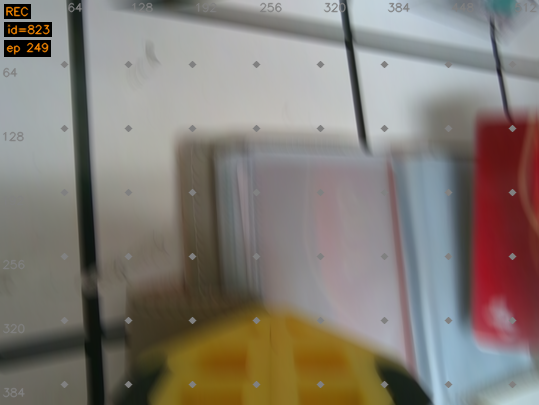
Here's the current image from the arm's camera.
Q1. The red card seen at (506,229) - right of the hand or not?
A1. yep

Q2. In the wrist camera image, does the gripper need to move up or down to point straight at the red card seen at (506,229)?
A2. up

